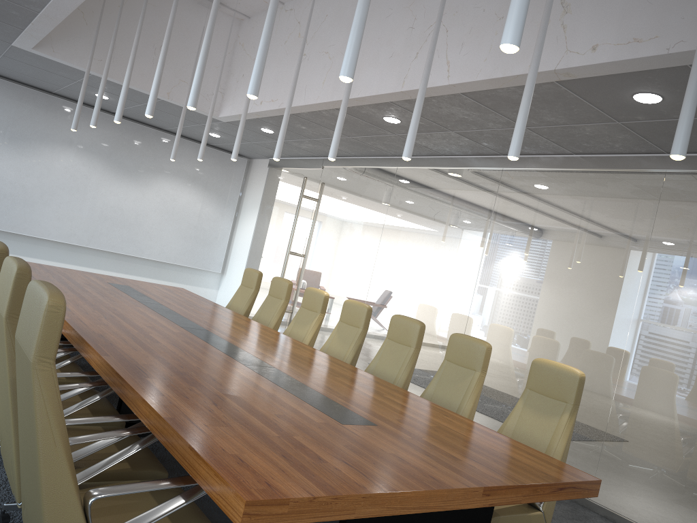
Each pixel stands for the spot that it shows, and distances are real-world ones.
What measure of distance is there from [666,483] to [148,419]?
4644mm

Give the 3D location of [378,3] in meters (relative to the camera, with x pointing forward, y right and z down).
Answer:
(6.36, 0.32, -2.72)

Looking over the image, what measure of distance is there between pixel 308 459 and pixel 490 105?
4066 millimetres

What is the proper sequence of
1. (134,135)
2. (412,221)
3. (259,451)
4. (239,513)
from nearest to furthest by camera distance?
(239,513) < (259,451) < (412,221) < (134,135)

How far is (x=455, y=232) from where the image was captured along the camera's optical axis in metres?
7.86

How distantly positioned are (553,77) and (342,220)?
18.3 ft

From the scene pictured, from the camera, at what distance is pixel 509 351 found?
22.5 feet

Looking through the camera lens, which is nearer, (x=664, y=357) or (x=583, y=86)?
(x=583, y=86)

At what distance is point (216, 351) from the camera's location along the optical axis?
456 cm

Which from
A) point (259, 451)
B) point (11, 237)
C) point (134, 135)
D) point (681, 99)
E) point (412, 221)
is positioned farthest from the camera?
point (134, 135)

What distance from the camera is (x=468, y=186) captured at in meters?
7.83

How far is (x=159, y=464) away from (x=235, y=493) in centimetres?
143

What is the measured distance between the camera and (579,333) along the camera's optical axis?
6225 millimetres

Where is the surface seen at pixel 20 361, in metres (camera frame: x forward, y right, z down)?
(2.41, -1.31, 0.40)

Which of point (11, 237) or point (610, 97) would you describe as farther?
point (11, 237)

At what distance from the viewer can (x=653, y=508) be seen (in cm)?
536

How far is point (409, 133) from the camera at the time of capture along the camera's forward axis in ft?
14.9

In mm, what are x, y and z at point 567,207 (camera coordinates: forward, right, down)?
(6619, 2400, -593)

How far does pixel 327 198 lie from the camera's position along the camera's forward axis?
34.0 feet

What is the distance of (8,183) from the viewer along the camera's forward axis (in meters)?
10.3

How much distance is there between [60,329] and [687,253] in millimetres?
5336

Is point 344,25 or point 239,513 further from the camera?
point 344,25

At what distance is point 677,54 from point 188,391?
3.55m
